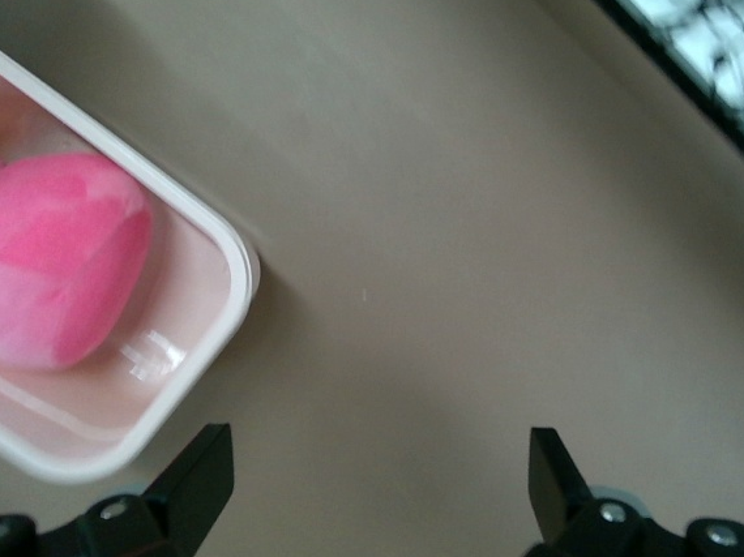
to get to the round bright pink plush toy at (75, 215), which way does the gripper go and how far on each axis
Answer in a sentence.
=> I'd say 28.2 cm to the left, 6.3 cm up and 27.7 cm forward.
